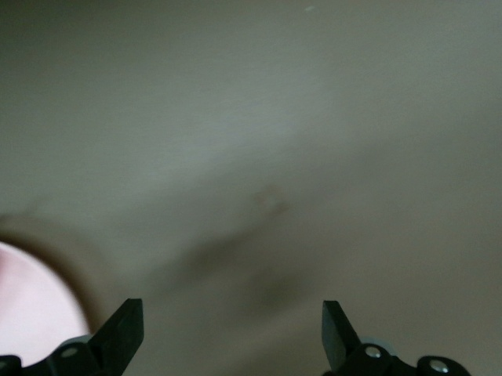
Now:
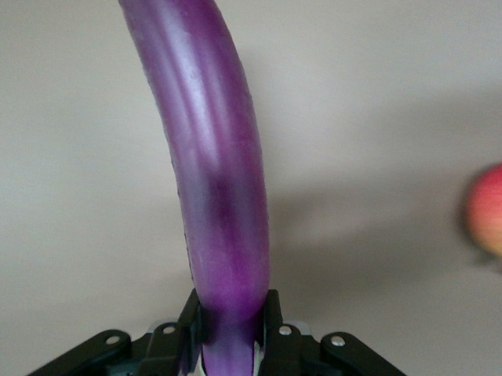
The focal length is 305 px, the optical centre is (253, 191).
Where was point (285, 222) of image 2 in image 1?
out of view
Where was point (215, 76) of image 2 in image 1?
out of view
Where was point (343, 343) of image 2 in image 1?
on the gripper
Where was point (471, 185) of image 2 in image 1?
out of view
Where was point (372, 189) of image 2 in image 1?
out of view
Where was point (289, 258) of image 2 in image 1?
out of view
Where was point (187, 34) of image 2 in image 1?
out of view
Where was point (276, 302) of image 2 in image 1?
on the gripper
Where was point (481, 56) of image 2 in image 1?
out of view
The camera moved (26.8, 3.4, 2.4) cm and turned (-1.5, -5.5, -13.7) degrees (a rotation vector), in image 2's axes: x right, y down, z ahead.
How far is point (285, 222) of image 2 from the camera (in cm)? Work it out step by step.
In image 1: out of view, so can't triangulate
Estimated depth ~ 24.4 cm
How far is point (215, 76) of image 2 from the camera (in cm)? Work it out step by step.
In image 1: out of view, so can't triangulate
Estimated depth ~ 8.7 cm
